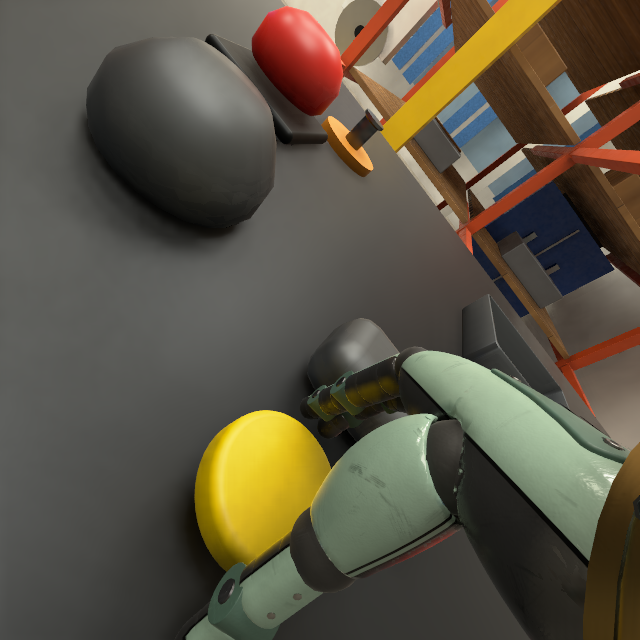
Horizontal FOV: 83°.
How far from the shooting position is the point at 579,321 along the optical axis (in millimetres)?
3931

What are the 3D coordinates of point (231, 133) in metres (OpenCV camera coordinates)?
(-0.049, -0.104, 0.201)

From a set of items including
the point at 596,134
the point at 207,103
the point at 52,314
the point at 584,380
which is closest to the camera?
the point at 52,314

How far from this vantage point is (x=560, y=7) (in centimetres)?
323.1

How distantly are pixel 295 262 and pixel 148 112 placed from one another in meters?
0.144

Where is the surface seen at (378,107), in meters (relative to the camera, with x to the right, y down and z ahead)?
(0.397, -1.442, 2.449)

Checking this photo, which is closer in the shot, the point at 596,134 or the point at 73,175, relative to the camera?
the point at 73,175

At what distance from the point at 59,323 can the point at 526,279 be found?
322.5 centimetres

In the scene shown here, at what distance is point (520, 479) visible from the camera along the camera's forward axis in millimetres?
56

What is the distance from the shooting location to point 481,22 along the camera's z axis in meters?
2.267

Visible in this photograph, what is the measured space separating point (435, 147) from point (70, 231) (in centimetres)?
296.1

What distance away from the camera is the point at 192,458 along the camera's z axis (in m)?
0.152

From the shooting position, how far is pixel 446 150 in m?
2.658

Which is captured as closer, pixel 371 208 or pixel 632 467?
pixel 632 467

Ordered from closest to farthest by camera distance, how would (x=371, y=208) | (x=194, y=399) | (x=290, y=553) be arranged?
1. (x=290, y=553)
2. (x=194, y=399)
3. (x=371, y=208)

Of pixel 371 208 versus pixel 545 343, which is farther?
pixel 545 343

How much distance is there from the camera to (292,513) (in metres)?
0.131

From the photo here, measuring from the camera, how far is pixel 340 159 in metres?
0.560

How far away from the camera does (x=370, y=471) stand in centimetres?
7.5

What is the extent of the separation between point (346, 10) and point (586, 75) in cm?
254.4

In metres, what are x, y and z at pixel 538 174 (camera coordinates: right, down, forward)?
(1.378, -0.918, 2.275)

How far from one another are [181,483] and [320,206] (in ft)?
1.066

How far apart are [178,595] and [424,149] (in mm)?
3038
